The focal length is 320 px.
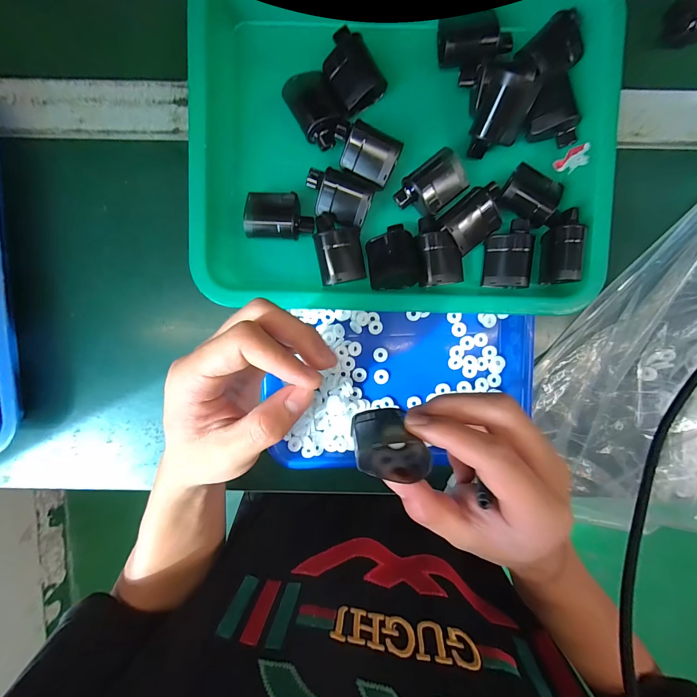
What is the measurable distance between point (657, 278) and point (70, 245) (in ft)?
1.80

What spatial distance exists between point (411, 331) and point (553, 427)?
171 millimetres

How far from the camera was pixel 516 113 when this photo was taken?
0.25 meters

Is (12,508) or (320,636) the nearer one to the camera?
(320,636)

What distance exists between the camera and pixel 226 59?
26.3 centimetres

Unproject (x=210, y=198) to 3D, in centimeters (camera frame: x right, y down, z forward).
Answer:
(-10.9, -11.9, 25.4)

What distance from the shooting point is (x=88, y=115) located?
30.7 cm

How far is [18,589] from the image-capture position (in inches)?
39.03

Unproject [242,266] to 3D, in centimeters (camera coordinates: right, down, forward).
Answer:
(-9.1, -7.0, 27.5)

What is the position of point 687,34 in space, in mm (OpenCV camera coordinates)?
(302, -280, 286)

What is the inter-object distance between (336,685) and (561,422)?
0.919ft

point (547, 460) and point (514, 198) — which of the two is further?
point (514, 198)

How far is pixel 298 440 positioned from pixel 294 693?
0.554ft

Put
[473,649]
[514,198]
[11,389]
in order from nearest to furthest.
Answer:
[473,649], [514,198], [11,389]

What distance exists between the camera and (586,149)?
0.26 metres

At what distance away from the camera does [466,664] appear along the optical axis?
19.5 cm

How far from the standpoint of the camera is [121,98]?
1.000ft

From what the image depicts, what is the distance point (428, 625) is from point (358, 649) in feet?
0.17

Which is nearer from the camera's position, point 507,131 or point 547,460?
point 547,460

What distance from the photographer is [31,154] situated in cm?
30.2

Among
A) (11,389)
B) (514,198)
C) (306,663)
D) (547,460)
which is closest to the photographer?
(547,460)

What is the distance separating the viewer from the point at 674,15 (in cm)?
29.4

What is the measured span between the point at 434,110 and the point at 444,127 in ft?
0.05
